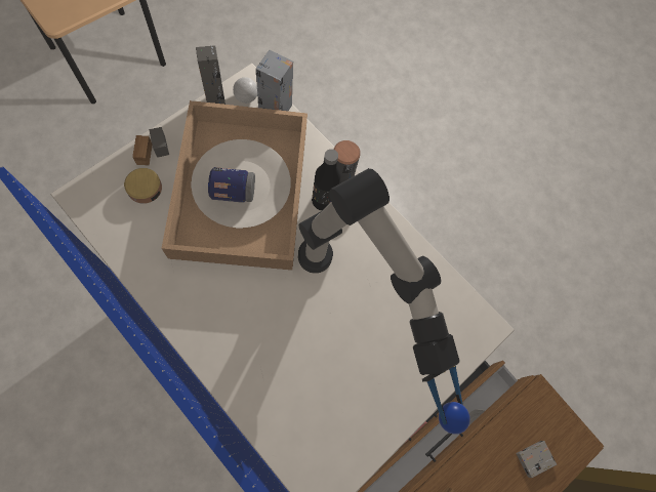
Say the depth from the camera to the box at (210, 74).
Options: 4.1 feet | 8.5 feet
4.1 feet
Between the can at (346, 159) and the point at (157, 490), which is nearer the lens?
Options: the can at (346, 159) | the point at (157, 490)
the can at (346, 159)
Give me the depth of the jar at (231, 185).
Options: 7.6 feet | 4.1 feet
4.1 feet
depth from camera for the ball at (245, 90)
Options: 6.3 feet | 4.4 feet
4.4 feet
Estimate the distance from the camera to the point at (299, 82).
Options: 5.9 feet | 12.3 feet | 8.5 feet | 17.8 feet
8.5 feet
